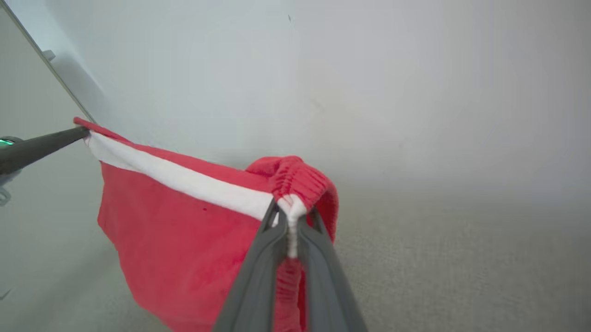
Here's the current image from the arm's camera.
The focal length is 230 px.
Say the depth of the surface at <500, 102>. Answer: 29.7 cm
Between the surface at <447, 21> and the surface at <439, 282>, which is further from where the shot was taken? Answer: The surface at <447, 21>
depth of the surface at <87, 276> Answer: 32.2 cm
